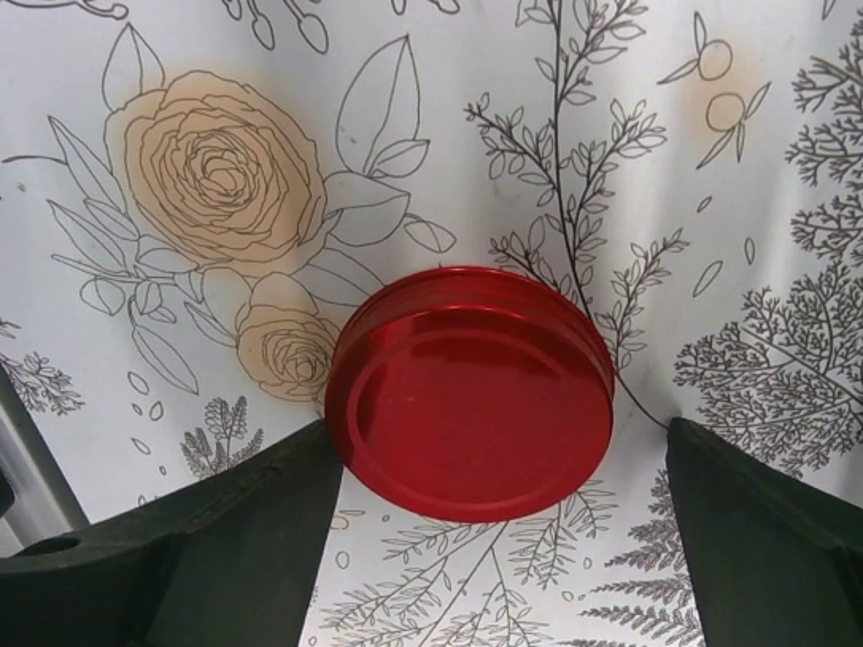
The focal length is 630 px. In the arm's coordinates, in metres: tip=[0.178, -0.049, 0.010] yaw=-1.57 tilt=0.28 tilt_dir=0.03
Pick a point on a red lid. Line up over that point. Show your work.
Red lid: at (471, 382)
Where the gripper would land: (503, 429)
Gap right in the image ≈ -0.006 m
Gap up in the image ≈ 0.023 m
Image right, in the arm's axes = (cos(yaw), sin(yaw)) = (cos(-1.57), sin(-1.57)) = (0.001, -1.000)
Image up, in the arm's axes = (-sin(yaw), cos(yaw)) = (1.000, 0.001)
Move = gap right * image right + gap up * image up = -0.006 * (0.001, -1.000) + 0.023 * (1.000, 0.001) = (0.023, 0.006) m
Goal = tip + move = (0.178, -0.049) + (0.023, 0.006) = (0.201, -0.043) m
Distance to move = sqrt(0.023^2 + 0.006^2) = 0.024 m
Lined up already (within 0.02 m)? 0.024 >= 0.02, so no
